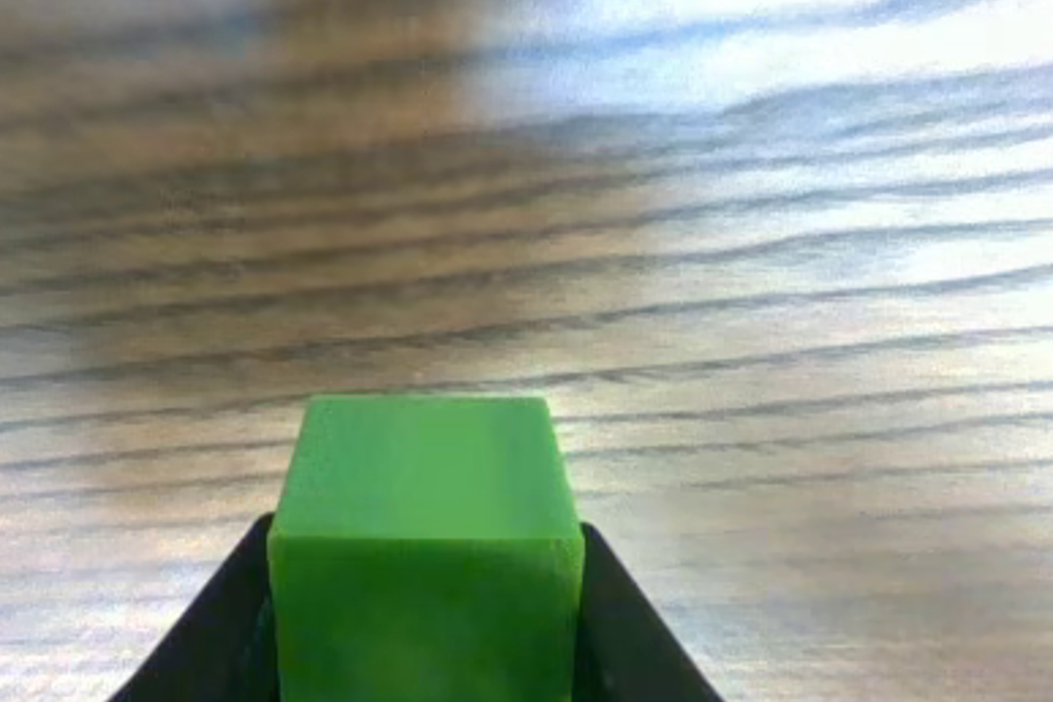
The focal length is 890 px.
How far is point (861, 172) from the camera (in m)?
0.143
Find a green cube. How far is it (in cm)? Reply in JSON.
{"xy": [428, 531], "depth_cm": 7.5}
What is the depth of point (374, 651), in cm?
7.6
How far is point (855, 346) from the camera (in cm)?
15.2
